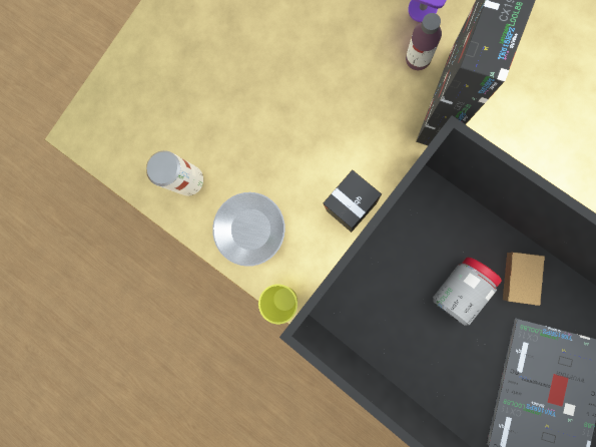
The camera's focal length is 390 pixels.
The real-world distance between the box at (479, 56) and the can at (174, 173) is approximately 0.510 m.
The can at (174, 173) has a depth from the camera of 0.698 m.
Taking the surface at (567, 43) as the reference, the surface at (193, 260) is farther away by 0.753 m.
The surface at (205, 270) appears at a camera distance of 1.490 m.
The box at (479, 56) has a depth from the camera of 0.462 m.
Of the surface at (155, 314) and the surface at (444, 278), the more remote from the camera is the surface at (155, 314).
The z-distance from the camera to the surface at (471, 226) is 0.739 m.
